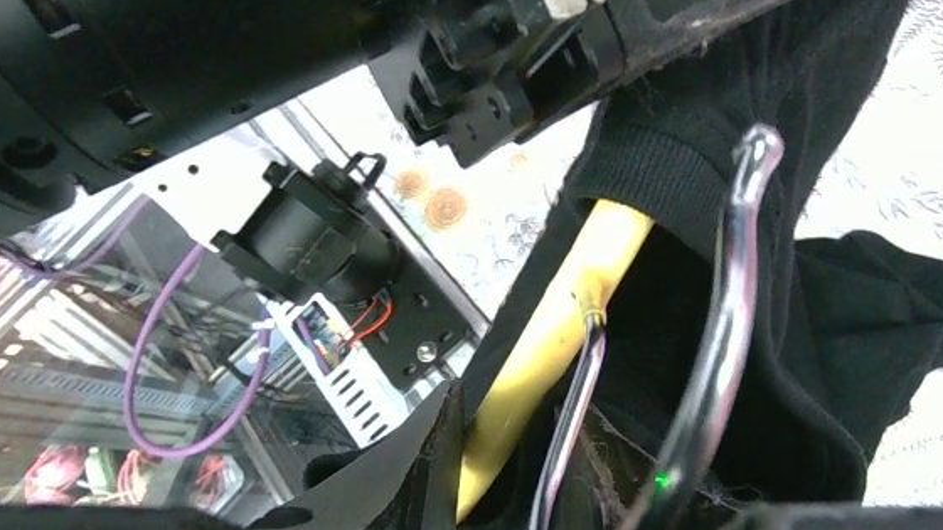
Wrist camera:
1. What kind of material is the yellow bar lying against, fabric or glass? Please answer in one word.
Fabric
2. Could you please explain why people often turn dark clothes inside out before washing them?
Turning dark clothes inside out helps protect the outer side from fading and rubbing in the wash.
3. Along the direction of approach, how far does the spot seen at (910, 307) lie ahead of the tips?
15.4 centimetres.
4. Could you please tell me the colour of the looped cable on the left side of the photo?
Purple
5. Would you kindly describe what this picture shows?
A close-up view from a robot shows shiny curved metal prongs and a yellow bar by a black garment with a ribbed edge, with black machine parts and cables nearby and a pale patterned surface behind.
6. lateral offset of the spot seen at (910, 307) from the gripper fingers?
22.0 centimetres right.
